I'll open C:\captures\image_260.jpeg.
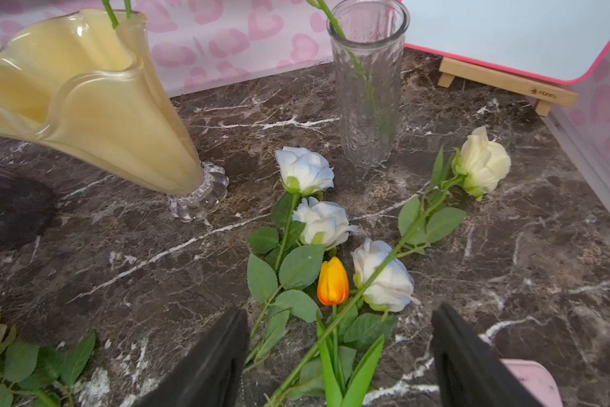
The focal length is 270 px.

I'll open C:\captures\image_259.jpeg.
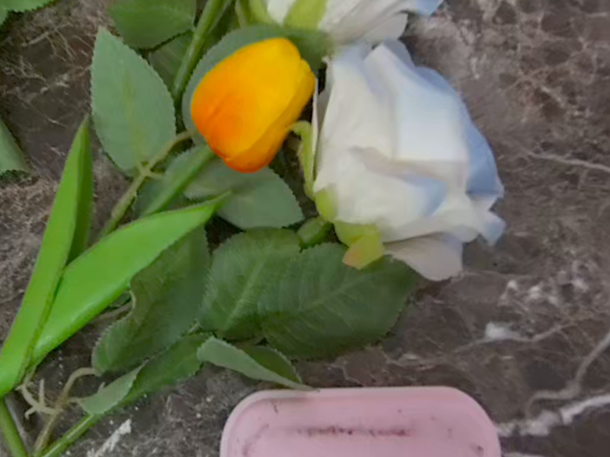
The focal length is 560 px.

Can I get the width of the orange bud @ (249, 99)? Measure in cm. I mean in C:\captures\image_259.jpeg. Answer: The orange bud @ (249, 99): about 3.4 cm.
